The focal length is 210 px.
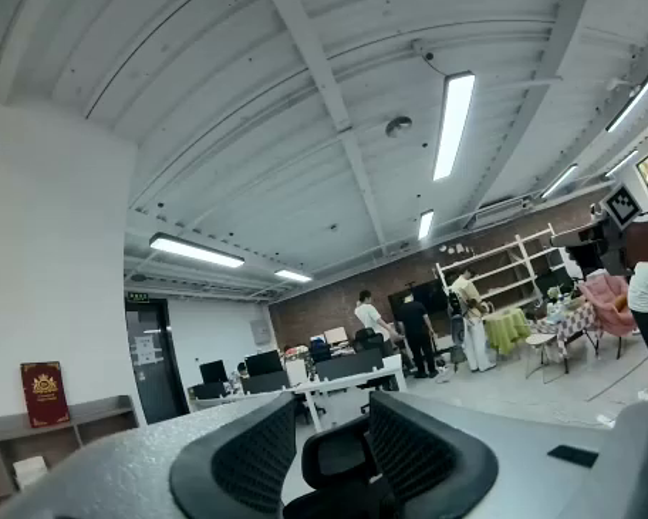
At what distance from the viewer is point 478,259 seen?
4.249 meters

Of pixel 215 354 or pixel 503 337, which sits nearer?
pixel 503 337

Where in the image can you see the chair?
(346,518)

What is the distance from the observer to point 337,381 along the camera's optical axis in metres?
2.224

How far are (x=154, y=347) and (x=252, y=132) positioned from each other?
3.692m

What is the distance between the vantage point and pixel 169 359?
123.06 inches

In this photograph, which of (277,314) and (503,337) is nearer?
(503,337)

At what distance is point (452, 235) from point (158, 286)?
5.978 m

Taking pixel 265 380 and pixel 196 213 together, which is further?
pixel 265 380

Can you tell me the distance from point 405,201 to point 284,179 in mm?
1952

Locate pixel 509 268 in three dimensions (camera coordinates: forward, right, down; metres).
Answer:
(4.014, 4.252, 0.077)

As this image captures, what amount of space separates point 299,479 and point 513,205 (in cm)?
647.3

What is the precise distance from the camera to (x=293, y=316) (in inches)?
204.89

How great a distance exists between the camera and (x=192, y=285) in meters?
3.780

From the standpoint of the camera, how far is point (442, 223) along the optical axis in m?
4.218

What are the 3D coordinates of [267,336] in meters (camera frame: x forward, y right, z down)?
(5.398, -1.515, 2.024)

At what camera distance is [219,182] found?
1.895 metres

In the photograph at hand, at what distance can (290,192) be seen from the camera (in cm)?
237.1
